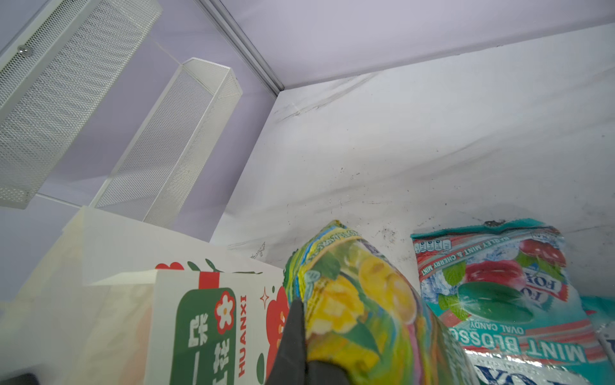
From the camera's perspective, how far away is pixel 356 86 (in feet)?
1.54

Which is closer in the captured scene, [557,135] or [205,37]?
[557,135]

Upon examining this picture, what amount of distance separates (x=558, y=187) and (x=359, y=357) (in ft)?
1.01

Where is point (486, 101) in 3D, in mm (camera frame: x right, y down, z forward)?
(260, -112, 308)

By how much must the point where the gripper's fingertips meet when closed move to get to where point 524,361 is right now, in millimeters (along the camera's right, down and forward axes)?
(180, 83, 80)

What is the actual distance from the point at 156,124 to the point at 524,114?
0.60 metres

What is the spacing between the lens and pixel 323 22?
0.45 meters

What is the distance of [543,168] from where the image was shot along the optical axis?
24.3cm

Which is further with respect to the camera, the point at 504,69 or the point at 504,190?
the point at 504,69

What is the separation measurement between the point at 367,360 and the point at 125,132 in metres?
0.52

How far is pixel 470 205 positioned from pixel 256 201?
15.51 inches

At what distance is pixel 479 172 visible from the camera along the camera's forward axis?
10.87 inches

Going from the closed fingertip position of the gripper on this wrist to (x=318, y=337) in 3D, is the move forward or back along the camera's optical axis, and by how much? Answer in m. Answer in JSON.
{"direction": "back", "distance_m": 0.025}

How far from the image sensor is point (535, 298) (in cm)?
18.2

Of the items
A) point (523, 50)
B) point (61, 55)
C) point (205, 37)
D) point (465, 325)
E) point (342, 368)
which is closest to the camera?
point (342, 368)

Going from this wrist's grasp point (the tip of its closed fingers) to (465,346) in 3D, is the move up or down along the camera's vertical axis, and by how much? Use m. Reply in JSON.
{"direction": "down", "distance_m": 0.089}

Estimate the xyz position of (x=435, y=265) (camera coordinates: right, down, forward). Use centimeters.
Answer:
(14.6, 8.2, 23.9)

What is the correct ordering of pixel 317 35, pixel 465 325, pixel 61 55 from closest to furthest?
pixel 465 325 < pixel 61 55 < pixel 317 35

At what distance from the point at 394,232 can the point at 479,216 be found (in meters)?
0.10

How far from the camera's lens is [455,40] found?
0.37 meters

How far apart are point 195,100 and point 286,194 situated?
0.941 ft

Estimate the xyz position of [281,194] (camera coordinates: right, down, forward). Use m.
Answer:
(-0.048, 0.016, 0.462)

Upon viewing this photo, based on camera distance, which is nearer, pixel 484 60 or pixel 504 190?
pixel 504 190

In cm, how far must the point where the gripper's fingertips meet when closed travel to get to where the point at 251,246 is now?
37.6

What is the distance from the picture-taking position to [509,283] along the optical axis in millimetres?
194

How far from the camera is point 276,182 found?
1.595 feet

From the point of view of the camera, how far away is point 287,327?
0.08 m
